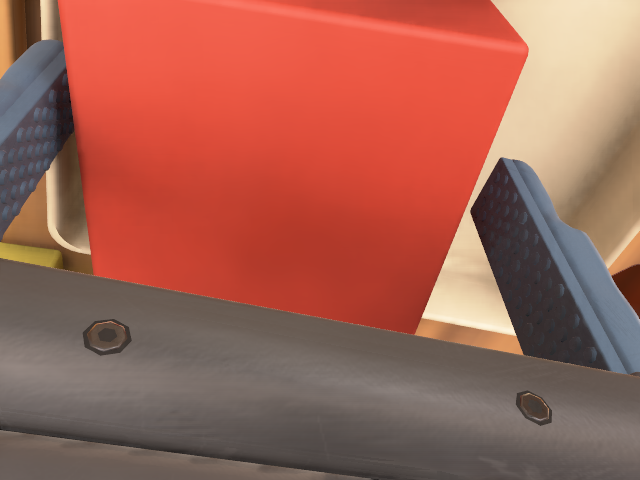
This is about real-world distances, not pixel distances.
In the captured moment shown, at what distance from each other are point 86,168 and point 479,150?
87mm

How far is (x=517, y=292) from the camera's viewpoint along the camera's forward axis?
0.433ft

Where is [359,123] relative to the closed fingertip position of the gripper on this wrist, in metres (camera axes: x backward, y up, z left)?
(0.033, -0.003, -0.014)

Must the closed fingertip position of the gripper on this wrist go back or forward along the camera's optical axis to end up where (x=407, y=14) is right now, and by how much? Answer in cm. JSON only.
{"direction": "back", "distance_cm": 4.0}

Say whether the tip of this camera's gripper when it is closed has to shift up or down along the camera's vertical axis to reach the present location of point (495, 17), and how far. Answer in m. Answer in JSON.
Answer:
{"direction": "up", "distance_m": 0.020}

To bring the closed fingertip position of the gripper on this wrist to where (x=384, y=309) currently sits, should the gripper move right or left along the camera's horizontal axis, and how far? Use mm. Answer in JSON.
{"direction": "right", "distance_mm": 24}

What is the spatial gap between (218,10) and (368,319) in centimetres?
9.0

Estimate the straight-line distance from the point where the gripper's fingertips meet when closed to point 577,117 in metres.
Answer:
0.116

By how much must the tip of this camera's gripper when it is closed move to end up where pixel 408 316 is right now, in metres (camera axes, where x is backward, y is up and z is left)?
(-0.005, -0.049, -0.031)

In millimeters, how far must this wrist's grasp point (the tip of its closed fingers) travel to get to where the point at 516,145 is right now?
102

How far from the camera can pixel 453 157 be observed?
12.3 centimetres

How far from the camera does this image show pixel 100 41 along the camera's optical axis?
4.16 inches

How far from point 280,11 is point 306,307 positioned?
0.079 m

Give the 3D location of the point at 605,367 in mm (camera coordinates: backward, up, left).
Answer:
(-100, -23, -51)

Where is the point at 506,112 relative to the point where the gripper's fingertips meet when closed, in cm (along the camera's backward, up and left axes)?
(-5.3, 1.9, -7.4)

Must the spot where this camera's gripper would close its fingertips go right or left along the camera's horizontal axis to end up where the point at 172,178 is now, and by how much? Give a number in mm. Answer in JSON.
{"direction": "left", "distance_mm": 27}

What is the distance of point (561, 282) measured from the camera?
0.383 feet

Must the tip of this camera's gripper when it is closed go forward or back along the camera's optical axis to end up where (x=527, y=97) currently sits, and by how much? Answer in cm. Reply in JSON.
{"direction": "forward", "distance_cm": 4.9}

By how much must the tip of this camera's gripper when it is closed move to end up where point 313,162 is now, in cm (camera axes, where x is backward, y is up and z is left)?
(2.7, -1.0, -0.5)

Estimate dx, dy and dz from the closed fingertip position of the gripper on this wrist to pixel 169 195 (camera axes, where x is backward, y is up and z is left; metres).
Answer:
(0.022, -0.017, 0.029)
